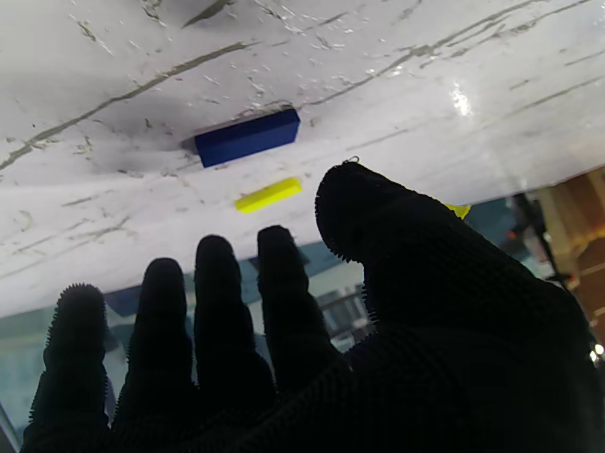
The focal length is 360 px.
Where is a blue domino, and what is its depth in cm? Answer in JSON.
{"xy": [247, 136], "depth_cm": 14.4}
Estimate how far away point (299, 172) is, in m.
0.221
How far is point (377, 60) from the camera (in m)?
0.129
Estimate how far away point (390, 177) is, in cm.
29.7
